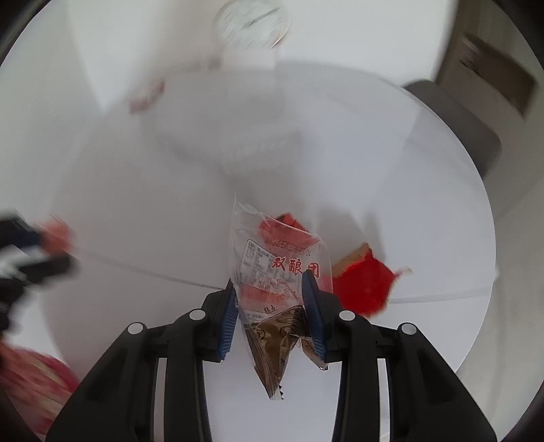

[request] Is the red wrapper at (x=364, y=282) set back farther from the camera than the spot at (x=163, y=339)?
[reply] yes
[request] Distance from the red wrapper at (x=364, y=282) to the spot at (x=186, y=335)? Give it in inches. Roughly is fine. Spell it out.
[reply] seven inches
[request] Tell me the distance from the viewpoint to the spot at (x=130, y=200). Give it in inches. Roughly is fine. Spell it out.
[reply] twelve inches
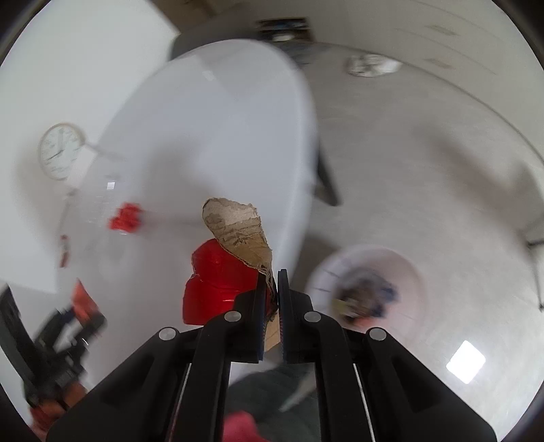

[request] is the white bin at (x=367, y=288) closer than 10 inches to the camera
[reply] no
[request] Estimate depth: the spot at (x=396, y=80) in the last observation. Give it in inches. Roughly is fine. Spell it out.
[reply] forty-one inches
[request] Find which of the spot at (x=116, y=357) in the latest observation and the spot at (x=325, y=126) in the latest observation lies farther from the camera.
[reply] the spot at (x=325, y=126) in the latest observation
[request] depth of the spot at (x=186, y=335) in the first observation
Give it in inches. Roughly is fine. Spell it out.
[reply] three inches
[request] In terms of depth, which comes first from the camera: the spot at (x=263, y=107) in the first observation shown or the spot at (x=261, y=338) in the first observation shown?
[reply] the spot at (x=261, y=338) in the first observation shown
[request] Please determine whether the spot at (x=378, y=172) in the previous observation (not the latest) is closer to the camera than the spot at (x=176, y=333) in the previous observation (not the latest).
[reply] no
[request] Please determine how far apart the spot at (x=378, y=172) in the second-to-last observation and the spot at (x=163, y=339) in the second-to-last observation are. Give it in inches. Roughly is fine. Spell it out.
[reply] fifteen inches
